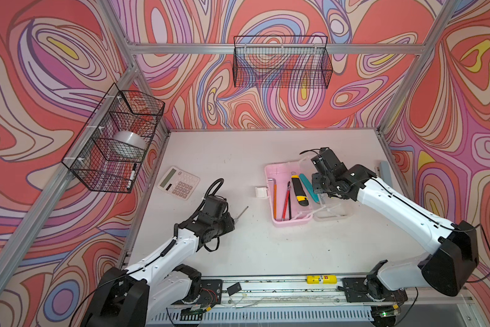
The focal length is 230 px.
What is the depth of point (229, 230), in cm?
77.5
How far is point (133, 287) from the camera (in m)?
0.411
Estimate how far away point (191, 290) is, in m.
0.654
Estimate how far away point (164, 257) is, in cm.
49.6
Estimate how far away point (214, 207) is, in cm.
67.8
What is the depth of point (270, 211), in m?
0.864
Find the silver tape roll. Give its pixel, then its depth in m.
(125, 139), 0.749 m
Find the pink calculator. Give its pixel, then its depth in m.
(177, 182), 0.999 m
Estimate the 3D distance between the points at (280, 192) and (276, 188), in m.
0.026
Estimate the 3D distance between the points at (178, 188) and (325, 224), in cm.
63.7
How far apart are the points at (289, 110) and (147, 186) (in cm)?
79.5
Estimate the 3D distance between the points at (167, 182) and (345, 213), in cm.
76.6
